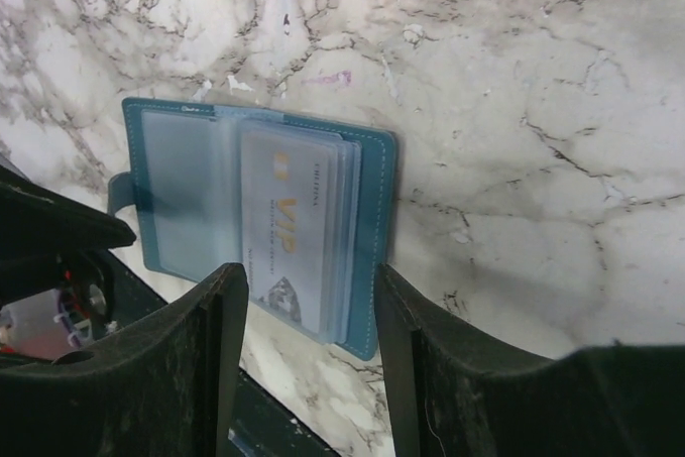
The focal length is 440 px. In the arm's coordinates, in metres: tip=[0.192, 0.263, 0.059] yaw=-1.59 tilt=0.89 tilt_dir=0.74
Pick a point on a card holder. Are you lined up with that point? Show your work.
Card holder: at (184, 184)
Where the gripper would land if it went straight down: (374, 243)
Error right in the picture ≈ -0.116 m
Error up in the picture ≈ 0.012 m
Picture right, in the arm's axes = (cos(yaw), sin(yaw)) = (cos(-1.59), sin(-1.59)) = (-0.019, -1.000)
Picture up, in the arm's axes = (-sin(yaw), cos(yaw)) = (1.000, -0.019)
Move = error right · picture right + error up · picture up = -0.116 · (-0.019, -1.000) + 0.012 · (1.000, -0.019) = (0.014, 0.116) m
New position = tip + move = (0.192, 0.263) + (0.014, 0.116) = (0.206, 0.379) m
Distance to move = √(0.014² + 0.116²) = 0.117 m
Lined up (within 0.02 m)? 0.117 ≥ 0.02, so no
